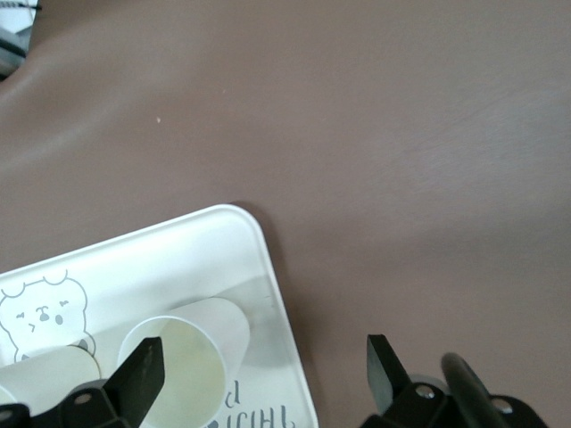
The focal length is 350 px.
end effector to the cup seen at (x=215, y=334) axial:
5 cm
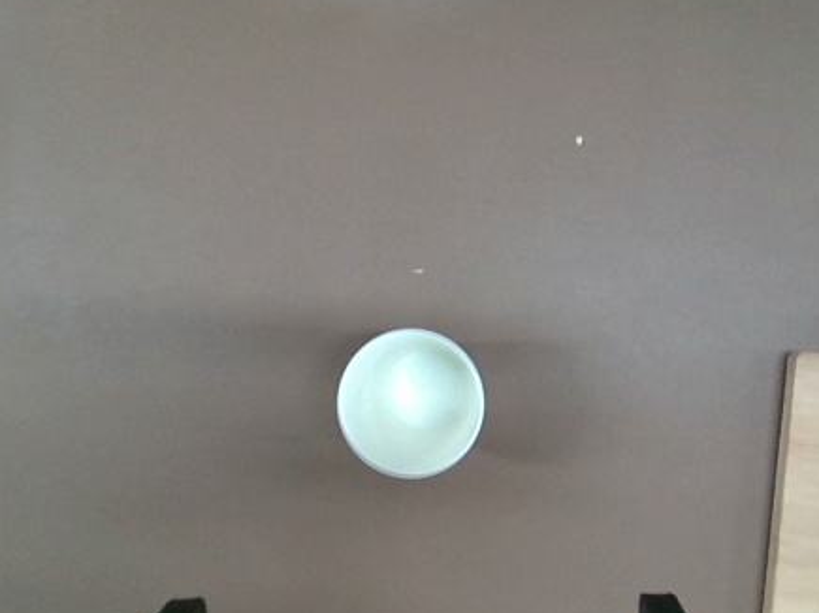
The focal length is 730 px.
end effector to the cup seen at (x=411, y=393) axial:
29 cm
